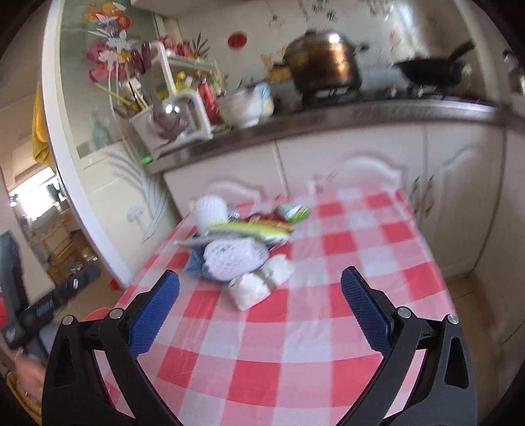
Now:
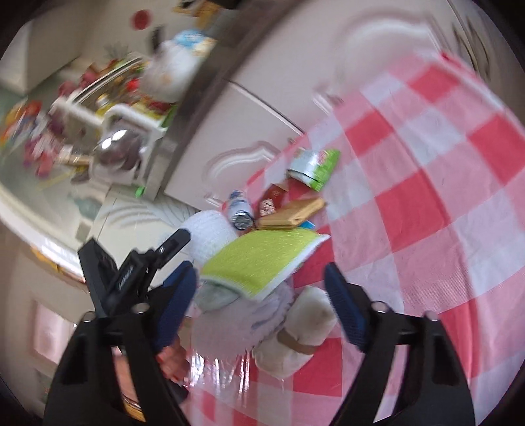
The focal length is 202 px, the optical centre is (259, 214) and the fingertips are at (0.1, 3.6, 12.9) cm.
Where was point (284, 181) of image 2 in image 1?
[270, 213]
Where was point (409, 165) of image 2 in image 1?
[344, 228]
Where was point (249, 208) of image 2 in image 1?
[239, 217]
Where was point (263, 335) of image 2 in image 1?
[244, 271]
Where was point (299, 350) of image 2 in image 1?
[267, 284]
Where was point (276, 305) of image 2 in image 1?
[257, 258]
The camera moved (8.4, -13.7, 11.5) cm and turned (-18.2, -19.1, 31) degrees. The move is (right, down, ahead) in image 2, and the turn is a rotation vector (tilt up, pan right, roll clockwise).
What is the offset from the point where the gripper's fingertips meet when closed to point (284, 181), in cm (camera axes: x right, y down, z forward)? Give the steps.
Match in image 1: (270, 213)
Lens distortion: small
With the camera's turn undone = (270, 213) rotated by (18.2, 19.1, -31) degrees = (320, 120)
Disparity in y = 120 - 181 = -61 px
Pixels from centre = 120 - 214 = -94 px
Depth = (focal length · move down - pixels from centre · move ahead) / disparity = (202 · (-13.7) - (-94) · 11.5) / (-61) = (-2767.4 - (-1081)) / (-61) = -1686.4 / (-61) = 27.6 cm
Right of the camera = (x - centre x) · depth / focal length = (284 - 259) · 27.6 / 202 = 3.4 cm
Down from the camera = (y - centre y) · depth / focal length = (181 - 214) · 27.6 / 202 = -4.5 cm
From the fingertips = (right, down, depth) - fingertips = (3.4, -4.5, 27.6) - (0.1, 3.6, 12.9) = (3.3, -8.1, 14.7) cm
Would closing now pinch that exact spot? no
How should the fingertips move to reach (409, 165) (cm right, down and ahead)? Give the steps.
Match in image 1: (344, 228)
Lens distortion: large, but it has little effect on this depth
With the camera's turn undone = (344, 228) rotated by (18.2, 19.1, -31) degrees = (421, 77)
Disparity in y = 77 - 165 = -88 px
Pixels from centre = 77 - 214 = -137 px
Depth = (focal length · move down - pixels from centre · move ahead) / disparity = (202 · (-13.7) - (-137) · 11.5) / (-88) = (-2767.4 - (-1575.5)) / (-88) = -1191.9 / (-88) = 13.5 cm
Right of the camera ≈ 13.0 cm
Down from the camera ≈ -4.2 cm
From the fingertips = (right, down, depth) - fingertips = (13.0, -4.2, 13.5) - (0.1, 3.6, 12.9) = (12.9, -7.8, 0.6) cm
Would closing now pinch that exact spot? no
